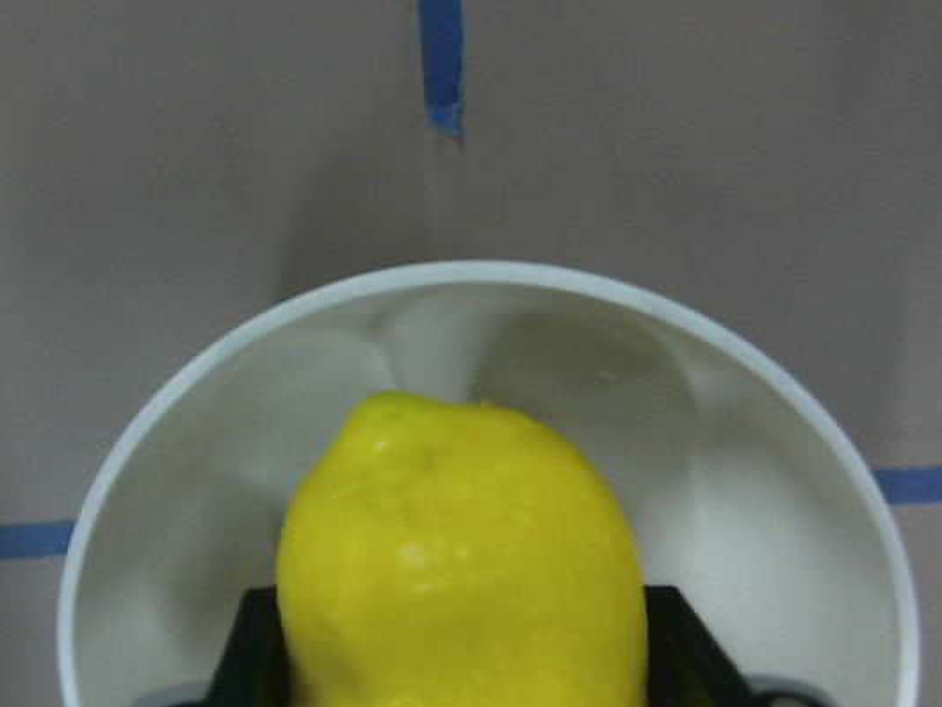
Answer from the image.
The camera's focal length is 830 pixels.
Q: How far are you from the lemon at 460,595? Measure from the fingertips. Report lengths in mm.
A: 28mm from the fingertips.
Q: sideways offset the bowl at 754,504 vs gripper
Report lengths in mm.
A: 62mm right, roughly.
